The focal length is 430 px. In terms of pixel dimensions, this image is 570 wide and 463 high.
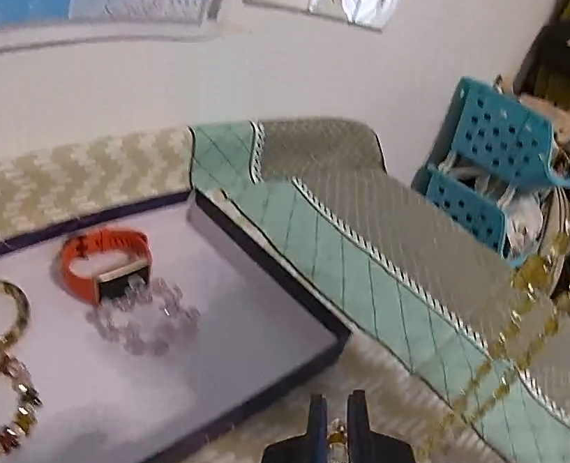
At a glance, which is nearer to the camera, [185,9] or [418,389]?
[418,389]

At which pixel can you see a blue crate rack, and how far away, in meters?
(499, 155), 0.805 meters

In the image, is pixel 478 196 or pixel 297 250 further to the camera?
pixel 478 196

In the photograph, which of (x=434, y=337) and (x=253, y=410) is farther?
(x=434, y=337)

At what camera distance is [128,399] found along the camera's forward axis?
0.22 m

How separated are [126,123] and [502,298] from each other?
16.69 inches

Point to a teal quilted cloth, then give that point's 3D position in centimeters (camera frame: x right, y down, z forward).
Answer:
(402, 280), at (10.9, 4.5, 38.7)

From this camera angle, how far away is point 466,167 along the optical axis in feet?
2.88

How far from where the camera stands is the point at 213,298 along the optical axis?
30.2cm

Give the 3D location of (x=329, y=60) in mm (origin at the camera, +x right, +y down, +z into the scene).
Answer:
(53, -229, 536)

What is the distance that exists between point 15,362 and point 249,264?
18.5cm

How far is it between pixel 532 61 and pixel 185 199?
1.15 m

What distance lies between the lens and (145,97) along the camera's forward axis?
0.39m

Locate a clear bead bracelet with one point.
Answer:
(144, 319)

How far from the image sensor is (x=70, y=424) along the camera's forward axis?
19.3 centimetres

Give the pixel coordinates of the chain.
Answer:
(519, 365)

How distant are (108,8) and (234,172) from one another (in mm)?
243

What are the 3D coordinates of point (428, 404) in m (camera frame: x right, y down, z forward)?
(0.098, 0.118, 0.266)

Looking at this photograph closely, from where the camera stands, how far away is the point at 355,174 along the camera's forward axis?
540 mm

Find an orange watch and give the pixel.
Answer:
[105, 266]

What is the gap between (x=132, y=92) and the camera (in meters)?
0.38

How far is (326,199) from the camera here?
46.7cm
